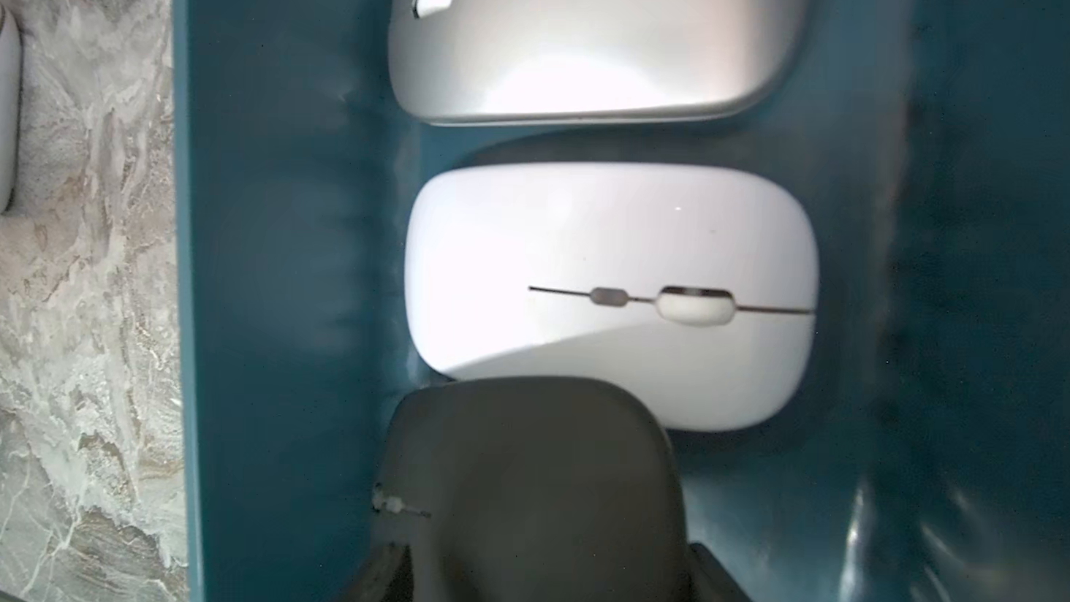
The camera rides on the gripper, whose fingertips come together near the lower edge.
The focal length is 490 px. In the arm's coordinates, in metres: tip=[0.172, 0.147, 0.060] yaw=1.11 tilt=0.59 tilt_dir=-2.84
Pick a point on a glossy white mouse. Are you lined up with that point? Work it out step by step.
Glossy white mouse: at (614, 281)
Where the gripper would land: (546, 567)
Gap right in the image ≈ 0.006 m
Gap up in the image ≈ 0.051 m
Image right, in the arm's axes = (cos(yaw), sin(yaw)) = (cos(1.11), sin(1.11)) = (0.445, 0.896)
Image up, in the arm's axes = (-sin(yaw), cos(yaw)) = (-0.896, 0.445)
Move = gap right × image right + gap up × image up = 0.006 × (0.445, 0.896) + 0.051 × (-0.896, 0.445) = (-0.043, 0.028) m
New position = tip + move = (0.172, 0.147) + (-0.043, 0.028) = (0.129, 0.175) m
Length of the move = √((-0.043)² + 0.028²) = 0.051 m
Lined up (within 0.02 m)? 0.051 ≥ 0.02, so no
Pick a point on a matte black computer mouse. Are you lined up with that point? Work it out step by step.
Matte black computer mouse: at (538, 479)
Where the gripper would land: (546, 567)
Gap right in the image ≈ -0.001 m
Gap up in the image ≈ 0.016 m
Image right, in the arm's axes = (cos(yaw), sin(yaw)) = (cos(1.11), sin(1.11)) = (0.445, 0.896)
Image up, in the arm's axes = (-sin(yaw), cos(yaw)) = (-0.896, 0.445)
Move = gap right × image right + gap up × image up = -0.001 × (0.445, 0.896) + 0.016 × (-0.896, 0.445) = (-0.015, 0.006) m
New position = tip + move = (0.172, 0.147) + (-0.015, 0.006) = (0.157, 0.153) m
Length of the move = √((-0.015)² + 0.006²) = 0.016 m
Lined up (within 0.02 m)? 0.016 < 0.02, so yes
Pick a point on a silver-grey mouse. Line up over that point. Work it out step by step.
Silver-grey mouse: at (598, 0)
Where the gripper would land: (546, 567)
Gap right in the image ≈ 0.001 m
Gap up in the image ≈ 0.110 m
Image right, in the arm's axes = (cos(yaw), sin(yaw)) = (cos(1.11), sin(1.11)) = (0.445, 0.896)
Image up, in the arm's axes = (-sin(yaw), cos(yaw)) = (-0.896, 0.445)
Move = gap right × image right + gap up × image up = 0.001 × (0.445, 0.896) + 0.110 × (-0.896, 0.445) = (-0.098, 0.050) m
New position = tip + move = (0.172, 0.147) + (-0.098, 0.050) = (0.074, 0.197) m
Length of the move = √((-0.098)² + 0.050²) = 0.110 m
Already lined up (within 0.02 m)? 0.110 ≥ 0.02, so no
